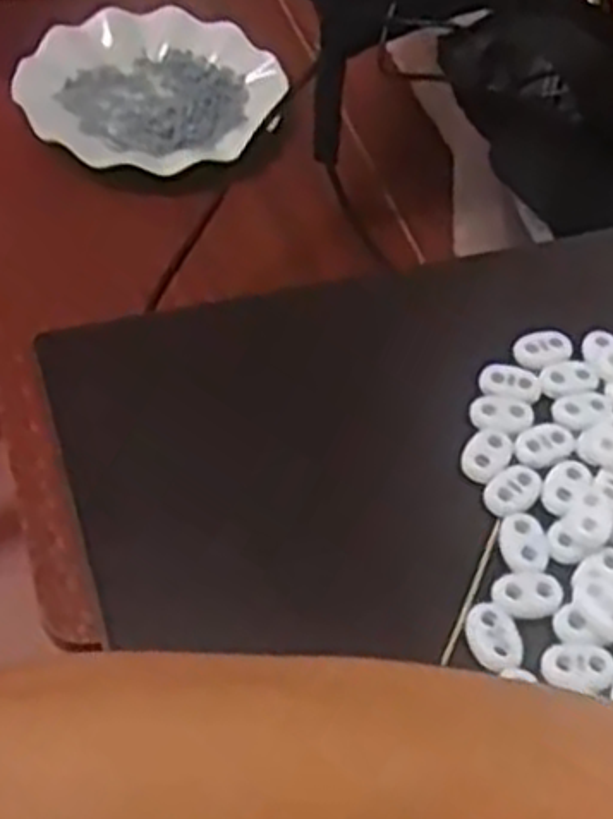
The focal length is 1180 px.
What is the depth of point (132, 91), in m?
0.83
